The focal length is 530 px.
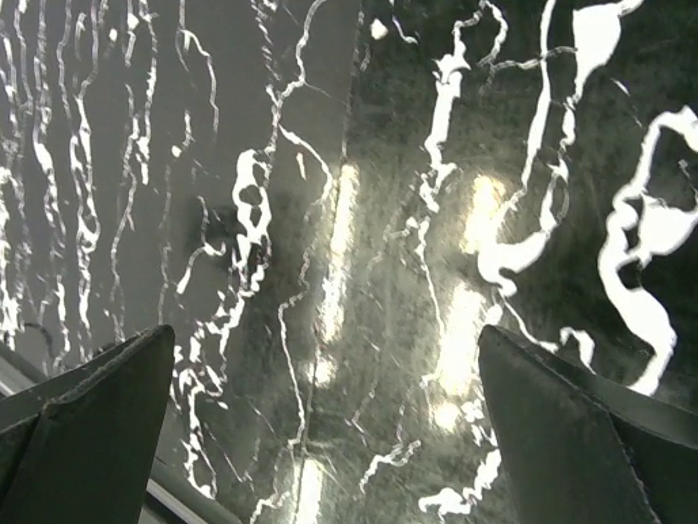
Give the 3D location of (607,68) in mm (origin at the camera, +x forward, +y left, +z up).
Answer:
(164, -79, 59)

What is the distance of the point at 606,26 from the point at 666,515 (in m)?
0.14

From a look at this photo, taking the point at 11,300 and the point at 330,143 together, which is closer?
the point at 330,143

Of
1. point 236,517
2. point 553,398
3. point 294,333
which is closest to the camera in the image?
point 553,398

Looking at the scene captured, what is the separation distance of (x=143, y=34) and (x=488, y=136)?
0.21 meters

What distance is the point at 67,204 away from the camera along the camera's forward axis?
36.7 centimetres

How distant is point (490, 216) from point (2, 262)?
433 mm

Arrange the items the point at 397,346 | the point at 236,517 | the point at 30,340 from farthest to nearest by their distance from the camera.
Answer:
1. the point at 30,340
2. the point at 236,517
3. the point at 397,346

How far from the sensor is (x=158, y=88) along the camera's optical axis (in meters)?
0.29

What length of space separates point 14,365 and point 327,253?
14.73 inches

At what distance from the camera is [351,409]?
0.778 feet

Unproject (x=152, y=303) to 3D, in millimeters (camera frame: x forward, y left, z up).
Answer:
(318, 119, -25)

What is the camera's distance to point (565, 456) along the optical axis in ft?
0.32

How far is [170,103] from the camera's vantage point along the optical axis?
0.943 ft

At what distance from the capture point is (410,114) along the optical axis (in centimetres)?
20.4

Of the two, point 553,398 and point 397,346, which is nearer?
point 553,398

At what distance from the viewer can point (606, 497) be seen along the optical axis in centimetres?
8.3

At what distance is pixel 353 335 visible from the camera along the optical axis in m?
0.23

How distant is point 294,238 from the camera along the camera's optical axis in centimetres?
24.6

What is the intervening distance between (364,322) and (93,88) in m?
0.24

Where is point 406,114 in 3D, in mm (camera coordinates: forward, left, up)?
(205, -22, 56)

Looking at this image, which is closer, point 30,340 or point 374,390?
point 374,390

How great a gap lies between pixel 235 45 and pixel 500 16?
13.0 cm
